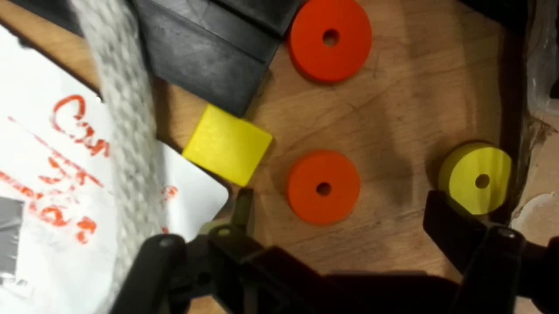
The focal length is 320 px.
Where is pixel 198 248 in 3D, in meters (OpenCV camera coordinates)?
(-0.029, 0.032, 0.113)

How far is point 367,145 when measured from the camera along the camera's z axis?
16.0 cm

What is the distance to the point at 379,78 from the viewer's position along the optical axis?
152mm

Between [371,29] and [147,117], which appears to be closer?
[147,117]

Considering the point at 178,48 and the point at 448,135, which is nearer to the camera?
the point at 178,48

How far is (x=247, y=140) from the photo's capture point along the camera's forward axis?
141 mm

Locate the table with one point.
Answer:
(392,109)

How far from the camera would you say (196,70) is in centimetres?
13.1

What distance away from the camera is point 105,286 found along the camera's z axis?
0.155 meters

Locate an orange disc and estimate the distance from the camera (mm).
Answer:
(324, 203), 153 mm

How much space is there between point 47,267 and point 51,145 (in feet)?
0.194

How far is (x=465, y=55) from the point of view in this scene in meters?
0.153

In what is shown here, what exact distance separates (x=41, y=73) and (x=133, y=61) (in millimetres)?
45

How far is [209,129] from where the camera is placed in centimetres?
13.9

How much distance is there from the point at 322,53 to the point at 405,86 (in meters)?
0.046

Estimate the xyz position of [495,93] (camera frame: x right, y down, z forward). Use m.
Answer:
(0.106, -0.033, 0.159)

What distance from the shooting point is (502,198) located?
16.1 cm

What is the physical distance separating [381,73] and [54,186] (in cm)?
15.7

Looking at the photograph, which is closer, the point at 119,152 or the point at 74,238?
the point at 119,152
